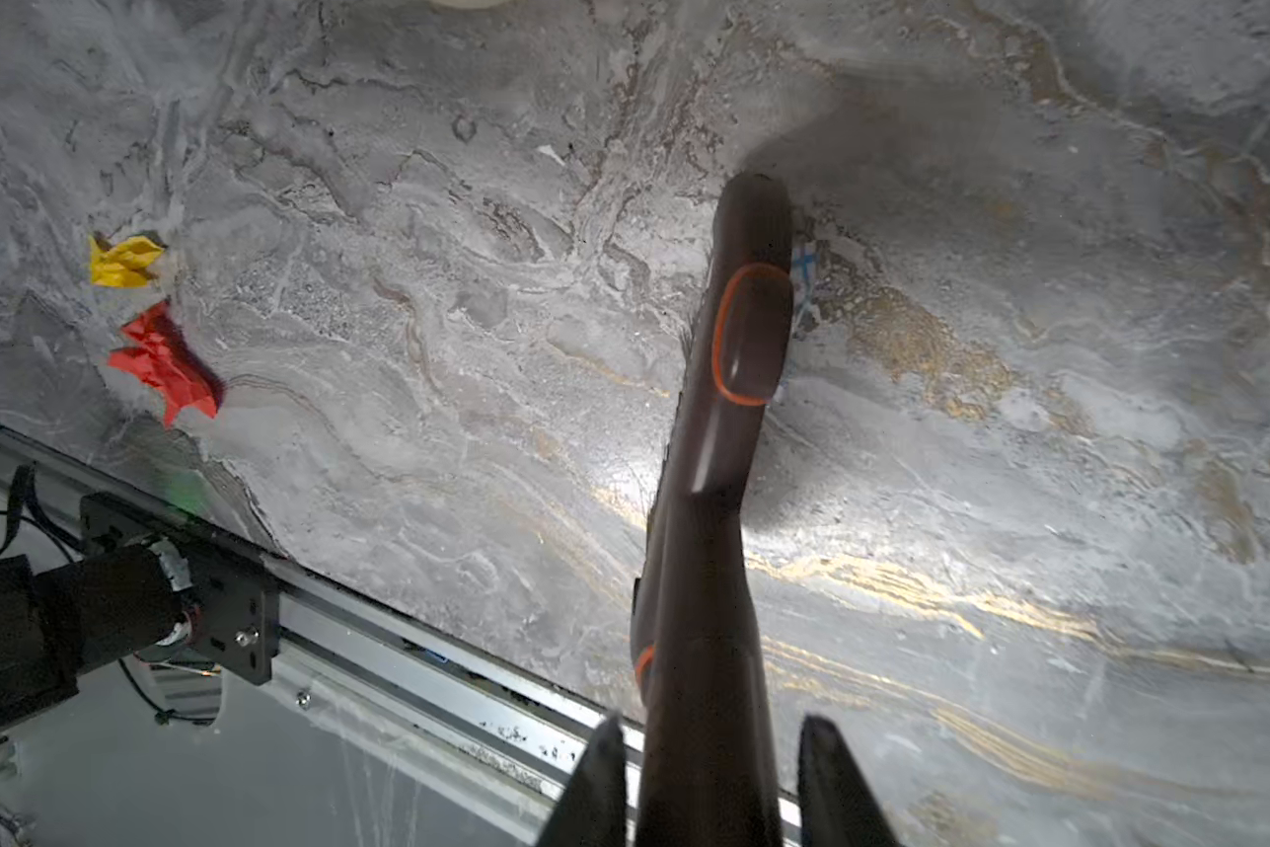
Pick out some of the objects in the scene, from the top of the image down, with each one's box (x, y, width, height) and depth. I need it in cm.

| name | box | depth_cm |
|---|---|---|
| yellow crumpled wrapper | [89, 235, 75, 53] | 41.8 |
| red crumpled wrapper | [108, 300, 114, 126] | 41.2 |

